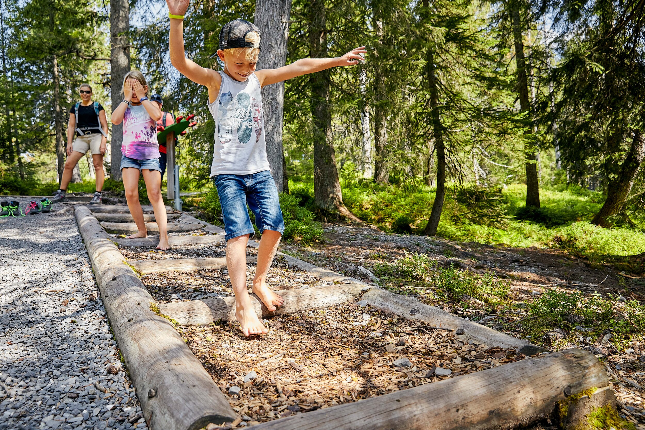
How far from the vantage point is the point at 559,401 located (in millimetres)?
1835

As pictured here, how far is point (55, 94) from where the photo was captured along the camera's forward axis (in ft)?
66.4

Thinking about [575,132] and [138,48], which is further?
[138,48]

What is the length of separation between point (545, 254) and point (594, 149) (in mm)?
3273

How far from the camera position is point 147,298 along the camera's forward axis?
2656 millimetres

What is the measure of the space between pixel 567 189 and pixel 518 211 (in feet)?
24.4

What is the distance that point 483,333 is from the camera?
2.42 meters

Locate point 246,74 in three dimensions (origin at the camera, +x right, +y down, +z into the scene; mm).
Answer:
(-527, -972, 2814)

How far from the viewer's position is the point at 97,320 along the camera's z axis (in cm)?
276

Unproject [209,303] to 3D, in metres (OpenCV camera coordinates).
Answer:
(-0.78, 0.61, 2.81)

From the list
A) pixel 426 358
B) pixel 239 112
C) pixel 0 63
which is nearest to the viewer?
pixel 426 358

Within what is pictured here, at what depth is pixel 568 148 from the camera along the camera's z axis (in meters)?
9.98

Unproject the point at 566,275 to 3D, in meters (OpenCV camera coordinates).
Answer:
(3.87, 0.96, 6.47)

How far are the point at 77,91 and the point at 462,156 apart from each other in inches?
858

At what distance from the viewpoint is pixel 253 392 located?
1.91 meters

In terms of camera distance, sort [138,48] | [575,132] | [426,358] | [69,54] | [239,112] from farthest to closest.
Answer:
[69,54] → [138,48] → [575,132] → [239,112] → [426,358]

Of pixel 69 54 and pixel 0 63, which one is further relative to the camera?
pixel 0 63

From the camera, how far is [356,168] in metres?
16.6

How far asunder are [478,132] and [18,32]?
2135 cm

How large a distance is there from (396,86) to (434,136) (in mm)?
1543

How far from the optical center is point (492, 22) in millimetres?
11625

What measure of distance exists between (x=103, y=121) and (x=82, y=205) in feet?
5.88

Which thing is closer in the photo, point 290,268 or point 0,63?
point 290,268
